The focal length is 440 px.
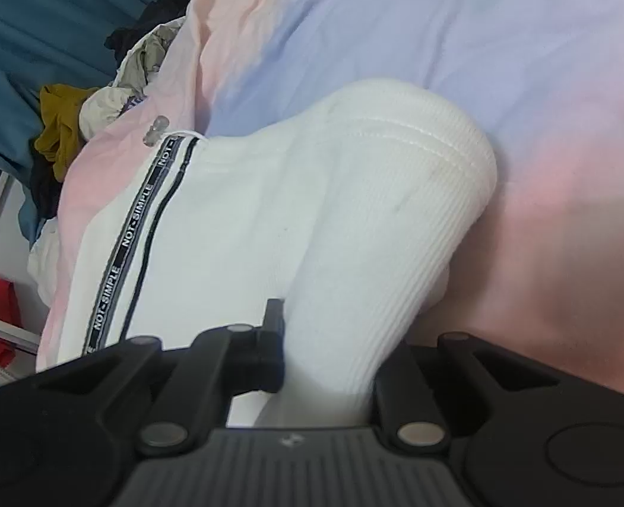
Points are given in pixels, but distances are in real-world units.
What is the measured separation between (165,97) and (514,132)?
369 millimetres

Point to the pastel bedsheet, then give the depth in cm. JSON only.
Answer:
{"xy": [553, 102], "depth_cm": 13.7}

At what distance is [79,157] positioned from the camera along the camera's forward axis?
0.523 metres

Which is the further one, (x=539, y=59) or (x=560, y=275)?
(x=539, y=59)

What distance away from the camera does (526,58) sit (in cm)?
15.1

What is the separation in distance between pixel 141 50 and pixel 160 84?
683mm

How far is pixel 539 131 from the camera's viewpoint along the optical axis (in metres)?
0.137

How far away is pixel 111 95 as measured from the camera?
952 mm

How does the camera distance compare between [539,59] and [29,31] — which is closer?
[539,59]

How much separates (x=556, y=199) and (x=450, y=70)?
86mm

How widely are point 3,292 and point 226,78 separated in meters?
1.465

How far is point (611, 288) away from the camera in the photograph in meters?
0.107

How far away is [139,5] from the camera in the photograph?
1339mm

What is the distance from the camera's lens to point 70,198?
1.598 feet

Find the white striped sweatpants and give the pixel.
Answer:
[263, 238]

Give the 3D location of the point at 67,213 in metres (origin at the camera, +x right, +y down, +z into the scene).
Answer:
(-0.298, -0.043, 0.480)

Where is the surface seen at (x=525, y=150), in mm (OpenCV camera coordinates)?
(74, -34, 138)

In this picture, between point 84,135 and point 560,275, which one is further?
point 84,135

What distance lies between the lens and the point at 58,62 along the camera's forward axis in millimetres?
1258
